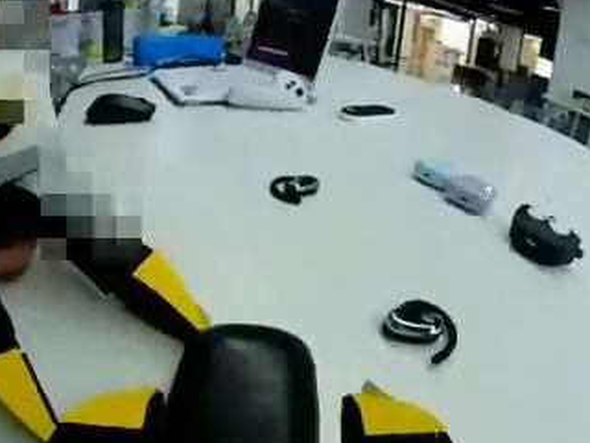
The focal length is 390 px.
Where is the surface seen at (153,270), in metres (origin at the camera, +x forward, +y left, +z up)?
(0.174, 0.066, -0.023)

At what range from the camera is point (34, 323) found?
0.545 ft

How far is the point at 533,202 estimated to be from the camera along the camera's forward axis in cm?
40.3

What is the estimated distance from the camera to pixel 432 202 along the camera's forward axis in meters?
0.36

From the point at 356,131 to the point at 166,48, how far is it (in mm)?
782

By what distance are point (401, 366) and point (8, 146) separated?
21.6 centimetres

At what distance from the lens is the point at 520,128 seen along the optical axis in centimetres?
82.3

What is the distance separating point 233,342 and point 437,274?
0.17 m

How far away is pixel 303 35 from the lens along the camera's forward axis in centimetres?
68.3

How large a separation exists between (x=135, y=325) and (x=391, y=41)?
6.60 m

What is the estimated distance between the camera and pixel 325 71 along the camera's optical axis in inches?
45.02

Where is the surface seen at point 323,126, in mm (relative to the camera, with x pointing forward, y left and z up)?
(548, -42, 136)

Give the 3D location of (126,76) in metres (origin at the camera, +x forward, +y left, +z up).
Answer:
(0.796, 0.385, 0.336)

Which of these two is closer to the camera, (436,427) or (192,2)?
(436,427)

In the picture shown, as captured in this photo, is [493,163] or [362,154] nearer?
[362,154]

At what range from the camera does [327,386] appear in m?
0.17

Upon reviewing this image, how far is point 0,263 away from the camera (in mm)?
178

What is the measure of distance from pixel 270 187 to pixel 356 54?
242.68 inches

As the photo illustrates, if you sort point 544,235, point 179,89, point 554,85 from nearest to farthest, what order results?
point 544,235
point 179,89
point 554,85

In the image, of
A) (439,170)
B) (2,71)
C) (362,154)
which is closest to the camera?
(2,71)

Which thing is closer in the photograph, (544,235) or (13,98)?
(13,98)

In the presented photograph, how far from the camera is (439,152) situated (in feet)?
1.68

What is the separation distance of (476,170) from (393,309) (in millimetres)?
340
